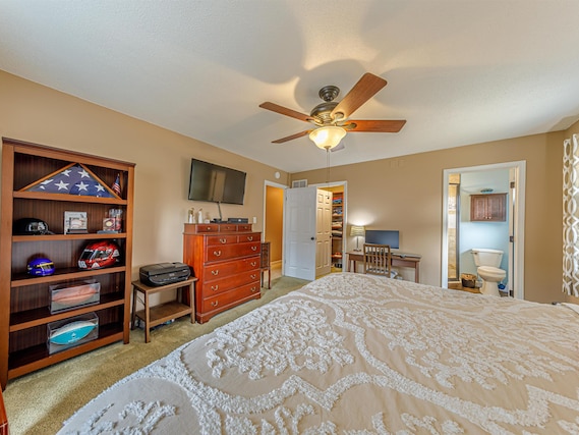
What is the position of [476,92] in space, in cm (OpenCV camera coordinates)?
(175, -118, 205)

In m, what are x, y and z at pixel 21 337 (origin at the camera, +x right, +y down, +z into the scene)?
(-2.34, 1.05, 1.80)

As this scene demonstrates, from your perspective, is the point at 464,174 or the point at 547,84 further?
the point at 464,174

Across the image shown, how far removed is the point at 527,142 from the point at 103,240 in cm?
545

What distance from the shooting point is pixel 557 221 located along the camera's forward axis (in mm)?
2867

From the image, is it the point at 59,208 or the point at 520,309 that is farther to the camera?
the point at 59,208

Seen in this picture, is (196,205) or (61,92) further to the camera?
(196,205)

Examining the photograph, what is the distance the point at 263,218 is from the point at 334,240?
2.72 m

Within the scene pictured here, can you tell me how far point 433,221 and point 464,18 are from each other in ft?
9.81

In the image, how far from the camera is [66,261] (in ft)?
6.67

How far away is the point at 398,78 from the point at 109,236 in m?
3.05

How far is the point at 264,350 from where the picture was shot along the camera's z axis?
34.3 inches

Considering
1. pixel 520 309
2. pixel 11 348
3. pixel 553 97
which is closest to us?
pixel 520 309

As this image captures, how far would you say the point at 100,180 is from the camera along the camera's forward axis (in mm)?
2027

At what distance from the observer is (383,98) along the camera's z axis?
2.12m

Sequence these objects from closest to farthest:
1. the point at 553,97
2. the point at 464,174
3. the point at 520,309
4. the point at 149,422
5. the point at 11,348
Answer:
1. the point at 149,422
2. the point at 520,309
3. the point at 11,348
4. the point at 553,97
5. the point at 464,174

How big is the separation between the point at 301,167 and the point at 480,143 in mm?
3027

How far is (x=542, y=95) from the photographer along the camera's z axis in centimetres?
209

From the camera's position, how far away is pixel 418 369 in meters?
0.81

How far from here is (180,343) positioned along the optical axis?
2.17m

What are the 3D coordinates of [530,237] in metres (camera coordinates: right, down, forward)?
(3.31, 0.28, 3.02)

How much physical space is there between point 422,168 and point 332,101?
2567mm

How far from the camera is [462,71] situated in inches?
70.1
